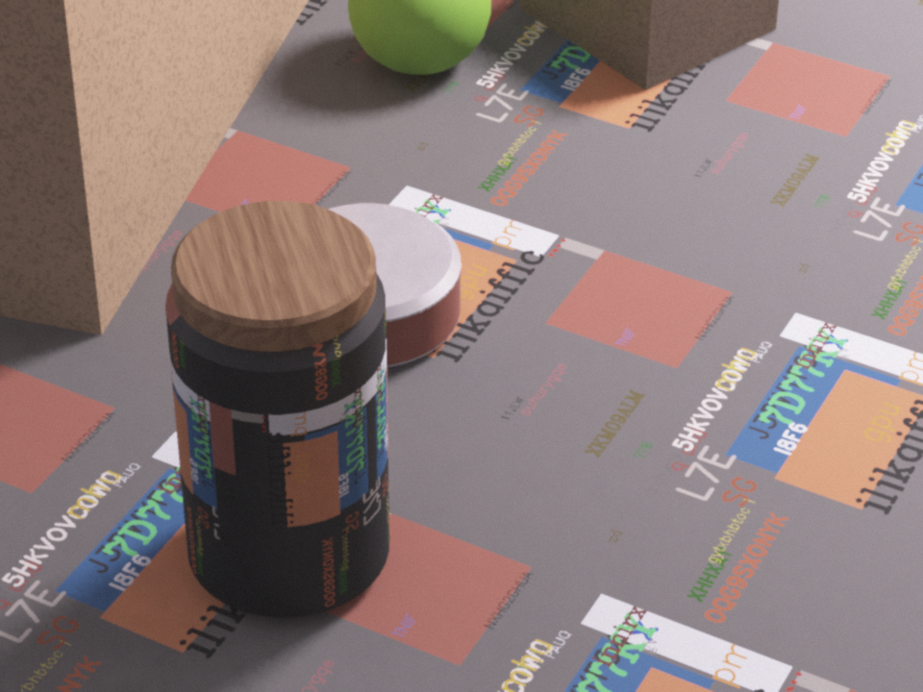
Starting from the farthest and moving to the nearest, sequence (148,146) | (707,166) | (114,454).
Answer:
(707,166) > (148,146) > (114,454)

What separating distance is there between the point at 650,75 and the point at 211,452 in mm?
425

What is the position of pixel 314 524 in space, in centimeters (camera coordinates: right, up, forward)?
(-5.6, -6.8, 95.4)

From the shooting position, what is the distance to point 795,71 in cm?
129.4

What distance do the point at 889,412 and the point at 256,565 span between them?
0.980 ft

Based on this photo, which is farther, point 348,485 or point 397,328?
point 397,328

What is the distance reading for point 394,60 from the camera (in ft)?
4.14

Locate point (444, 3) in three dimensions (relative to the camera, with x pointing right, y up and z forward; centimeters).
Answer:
(-0.8, 17.1, 124.5)

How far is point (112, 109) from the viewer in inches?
42.86

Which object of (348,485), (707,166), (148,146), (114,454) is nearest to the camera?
(348,485)

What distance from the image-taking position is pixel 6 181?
1.08m

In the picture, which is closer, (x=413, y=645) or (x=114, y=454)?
(x=413, y=645)

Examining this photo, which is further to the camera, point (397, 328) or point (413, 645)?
point (397, 328)

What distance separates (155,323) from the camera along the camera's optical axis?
1.13 m

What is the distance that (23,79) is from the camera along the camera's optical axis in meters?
1.04

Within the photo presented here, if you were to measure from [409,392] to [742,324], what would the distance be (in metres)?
0.16

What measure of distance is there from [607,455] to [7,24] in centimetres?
31.0

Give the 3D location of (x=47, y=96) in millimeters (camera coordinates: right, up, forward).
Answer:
(-174, 105, 1047)

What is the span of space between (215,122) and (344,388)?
0.34 meters

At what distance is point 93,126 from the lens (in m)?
1.07

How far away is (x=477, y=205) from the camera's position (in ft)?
3.95

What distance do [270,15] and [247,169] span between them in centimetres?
10.2

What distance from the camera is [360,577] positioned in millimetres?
988
